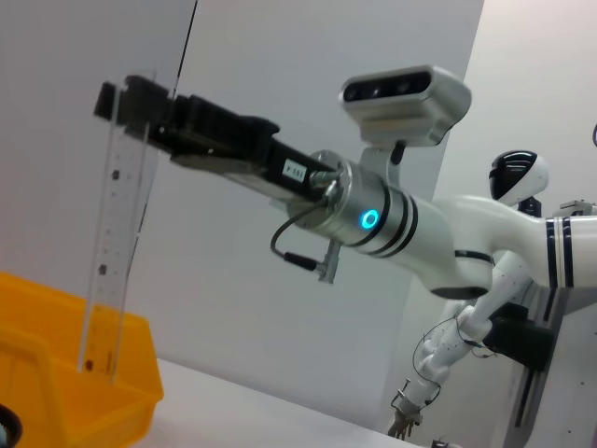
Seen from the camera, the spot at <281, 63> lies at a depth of 81 centimeters.
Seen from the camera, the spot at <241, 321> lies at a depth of 81 centimeters.
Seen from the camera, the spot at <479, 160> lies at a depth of 230 centimeters.
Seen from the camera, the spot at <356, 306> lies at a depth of 79 centimeters.
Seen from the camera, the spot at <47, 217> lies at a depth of 82 centimeters.
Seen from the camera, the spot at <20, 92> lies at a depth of 80 centimeters.
